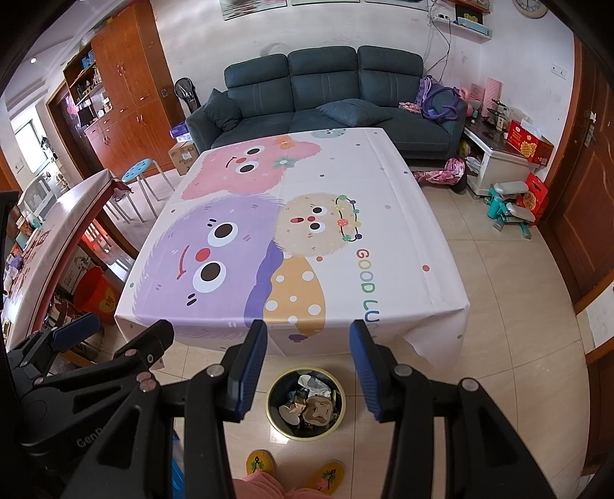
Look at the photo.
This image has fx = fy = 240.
Find the cartoon-monster tablecloth. Give the pixel, then the depth in millimetres. Answer: 291,238, 414 millimetres
Between the surface at 492,287 and the surface at 375,234, what's closest to the camera? Answer: the surface at 375,234
What's the depth to the surface at 230,247, in millimetres? Answer: approximately 422 millimetres
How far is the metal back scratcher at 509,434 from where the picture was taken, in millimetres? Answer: not in the image
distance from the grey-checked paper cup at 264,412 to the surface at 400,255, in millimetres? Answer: no grey-checked paper cup in view
